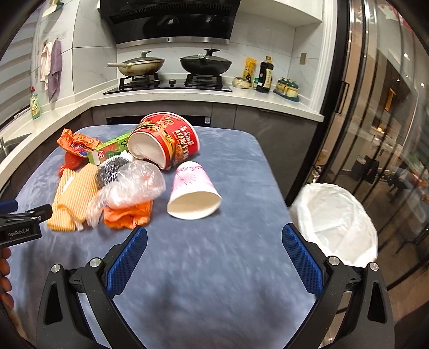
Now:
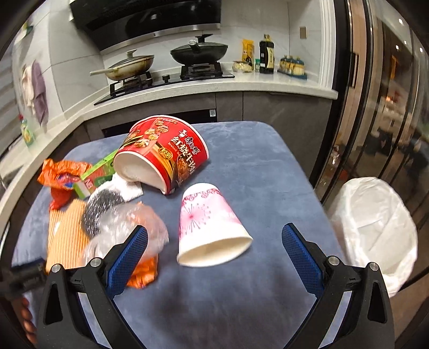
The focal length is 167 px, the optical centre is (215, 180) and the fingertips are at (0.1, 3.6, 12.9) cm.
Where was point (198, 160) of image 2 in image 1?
[191, 150]
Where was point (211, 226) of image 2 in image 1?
[195, 184]
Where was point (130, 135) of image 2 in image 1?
[143, 122]
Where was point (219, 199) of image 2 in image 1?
[203, 172]
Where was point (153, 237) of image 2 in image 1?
[154, 186]
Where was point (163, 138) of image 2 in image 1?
[169, 128]
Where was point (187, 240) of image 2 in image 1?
[178, 191]
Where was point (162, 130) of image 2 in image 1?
[169, 123]
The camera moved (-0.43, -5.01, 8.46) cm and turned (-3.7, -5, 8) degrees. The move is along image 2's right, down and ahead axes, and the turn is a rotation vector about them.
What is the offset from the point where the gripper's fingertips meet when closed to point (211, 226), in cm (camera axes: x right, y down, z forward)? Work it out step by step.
Match in image 1: (195, 184)
Lens distortion: small
Corrected for the turn = (195, 184) rotated by (3.7, 5, -8) degrees = (210, 175)
Parallax in y = 175 - 226 = -51 px
Pixels from centre = 175 - 180 = -5 px
Depth = (focal length * move down - pixels from centre * move ahead) / parallax = (167 * (-5.01) - (-5) * 8.46) / (-51) = (-836.67 - (-42.3)) / (-51) = -794.37 / (-51) = 15.6 cm
Right of the camera = (x - centre x) * depth / focal length = (211 - 215) * 15.6 / 167 = -0.4 cm
Down from the camera = (y - centre y) * depth / focal length = (226 - 180) * 15.6 / 167 = 4.3 cm
From the fingertips = (right, down, depth) - fingertips = (-0.4, 4.3, 15.6) - (0.1, 3.6, 12.9) = (-0.5, 0.7, 2.7) cm
Between the fingers? no
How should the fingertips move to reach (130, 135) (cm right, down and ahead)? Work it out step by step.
Match in image 1: (143, 122)
Lens distortion: significant, but it mostly cancels in the depth
Corrected for the turn = (143, 122) rotated by (3.7, 5, -8) degrees = (150, 122)
Parallax in x = 150 - 130 = 20 px
Pixels from centre = 150 - 215 = -65 px
Depth = (focal length * move right - pixels from centre * move ahead) / parallax = (167 * (-0.43) - (-65) * 8.46) / 20 = (-71.81 - (-549.9)) / 20 = 478.09 / 20 = 23.9 cm
Right of the camera ≈ -13.9 cm
Down from the camera ≈ -7.3 cm
From the fingertips = (right, down, depth) - fingertips = (-13.9, -7.3, 23.9) - (0.1, 3.6, 12.9) = (-14.0, -10.9, 11.0) cm
Between the fingers? no
